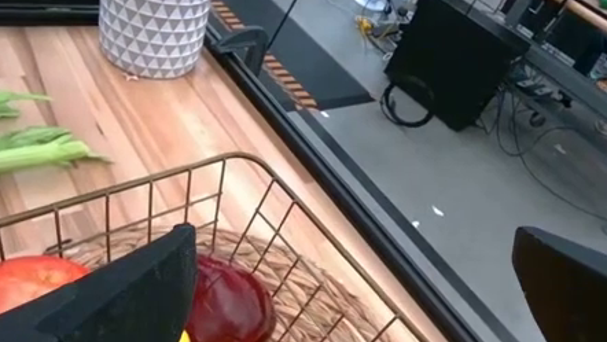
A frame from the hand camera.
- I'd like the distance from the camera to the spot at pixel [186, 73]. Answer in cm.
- 61.3 centimeters
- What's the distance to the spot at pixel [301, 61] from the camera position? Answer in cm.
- 247.3 centimeters
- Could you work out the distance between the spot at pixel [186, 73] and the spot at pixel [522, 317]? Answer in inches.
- 62.8 inches
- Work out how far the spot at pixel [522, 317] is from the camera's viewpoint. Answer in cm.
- 165.3 centimeters
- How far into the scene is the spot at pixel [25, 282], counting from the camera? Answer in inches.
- 8.4 inches
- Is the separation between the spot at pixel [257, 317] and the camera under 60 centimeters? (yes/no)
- yes
